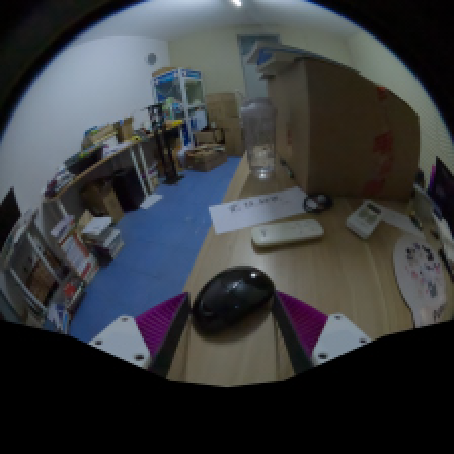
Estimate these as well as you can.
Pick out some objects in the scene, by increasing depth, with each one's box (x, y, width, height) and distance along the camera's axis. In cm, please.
- wooden desk: [168, 158, 245, 227], 20.9 cm
- white remote control: [347, 201, 36, 38], 26.2 cm
- white remote control: [251, 219, 73, 28], 27.1 cm
- white paper sheet: [209, 186, 97, 49], 34.6 cm
- clear plastic bottle: [241, 97, 35, 81], 35.2 cm
- book stack: [81, 217, 43, 44], 120.2 cm
- cardboard box: [81, 180, 43, 43], 149.8 cm
- cardboard box: [116, 118, 18, 24], 173.4 cm
- cardboard box: [186, 144, 41, 28], 243.2 cm
- cardboard box: [205, 93, 34, 35], 258.7 cm
- cardboard box: [223, 118, 22, 38], 272.1 cm
- cardboard box: [195, 128, 28, 18], 276.6 cm

